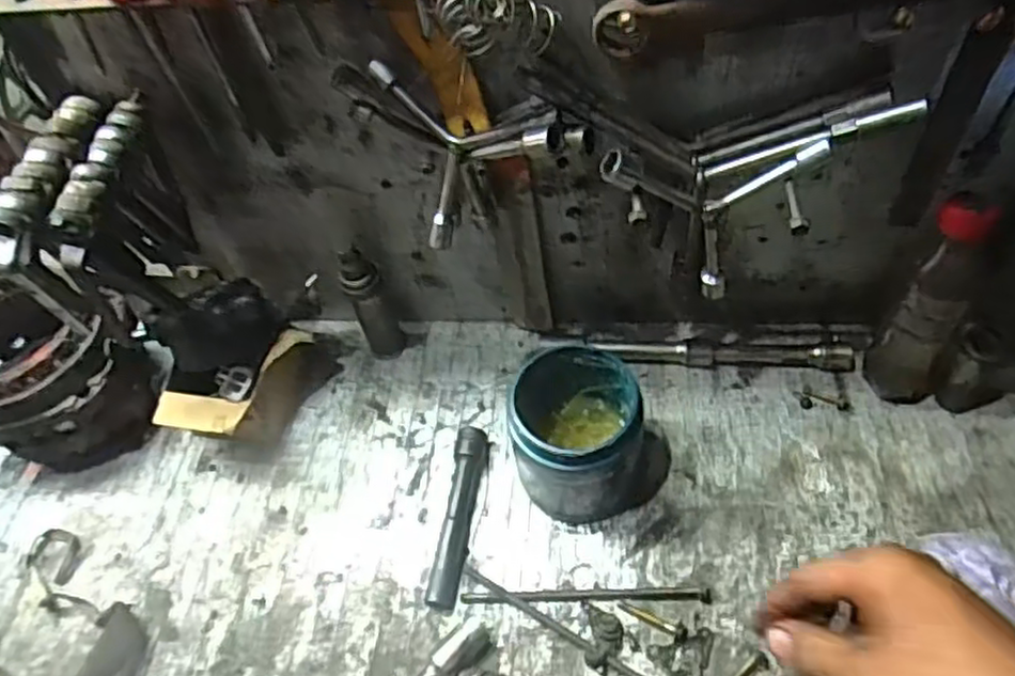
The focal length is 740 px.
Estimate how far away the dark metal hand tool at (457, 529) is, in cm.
54.5
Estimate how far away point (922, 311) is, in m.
0.515
